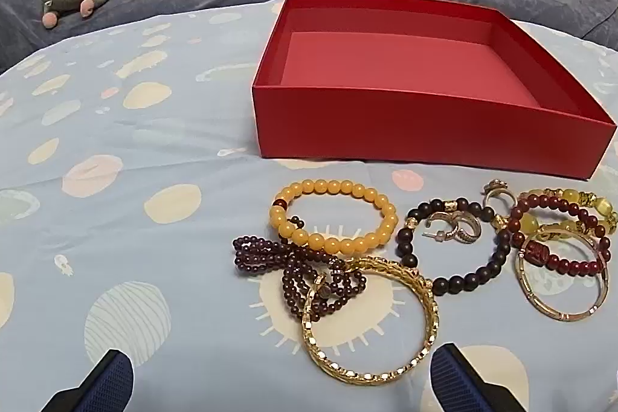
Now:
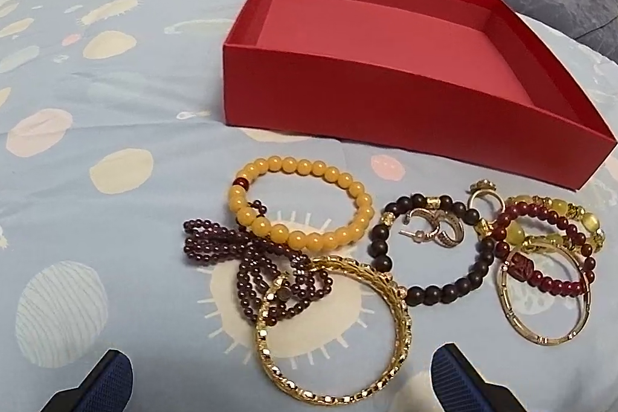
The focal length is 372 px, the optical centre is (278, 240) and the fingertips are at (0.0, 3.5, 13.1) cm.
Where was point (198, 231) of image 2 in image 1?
[246, 245]
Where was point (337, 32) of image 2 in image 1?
[353, 65]
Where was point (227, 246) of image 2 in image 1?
[272, 256]
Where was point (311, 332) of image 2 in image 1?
[350, 323]
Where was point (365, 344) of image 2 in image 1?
[399, 330]
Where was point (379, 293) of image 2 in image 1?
[407, 287]
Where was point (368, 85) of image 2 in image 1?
[381, 109]
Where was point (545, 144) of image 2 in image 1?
[551, 140]
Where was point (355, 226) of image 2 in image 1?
[382, 232]
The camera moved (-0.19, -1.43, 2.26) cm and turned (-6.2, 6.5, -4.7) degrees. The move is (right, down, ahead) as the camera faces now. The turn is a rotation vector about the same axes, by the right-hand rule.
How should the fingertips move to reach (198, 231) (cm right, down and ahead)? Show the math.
Match in image 1: (246, 245)
Lens distortion: small
Without the rotation = (246, 245) rotated by (6.2, -6.5, 4.7) degrees = (204, 200)
Shift in y = 200 - 231 = -31 px
Pixels from centre = 200 - 240 = -40 px
Depth = (focal length × move down - pixels from centre × move ahead) / shift = (372 × (-1.43) - (-40) × 2.26) / (-31) = (-531.96 - (-90.4)) / (-31) = -441.56 / (-31) = 14.2 cm
Right of the camera = (x - centre x) × depth / focal length = (198 - 278) × 14.2 / 372 = -3.1 cm
Down from the camera = (y - centre y) × depth / focal length = (231 - 240) × 14.2 / 372 = -0.3 cm
Offset = (right, down, depth) - fingertips = (-3.1, -0.3, 14.2) - (0.0, 3.5, 13.1) = (-3.1, -3.8, 1.1) cm
Is that point where the fingertips would close? no
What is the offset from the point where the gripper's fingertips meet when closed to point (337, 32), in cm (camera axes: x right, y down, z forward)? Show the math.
Match in image 1: (353, 65)
Lens distortion: too large to triangulate
Depth by eye ≈ 27.3 cm
Right of the camera ≈ 4.9 cm
Down from the camera ≈ -17.3 cm
Offset = (right, down, depth) - fingertips = (4.9, -17.3, 27.3) - (0.0, 3.5, 13.1) = (4.9, -20.8, 14.2) cm
Is that point where the fingertips would close? no
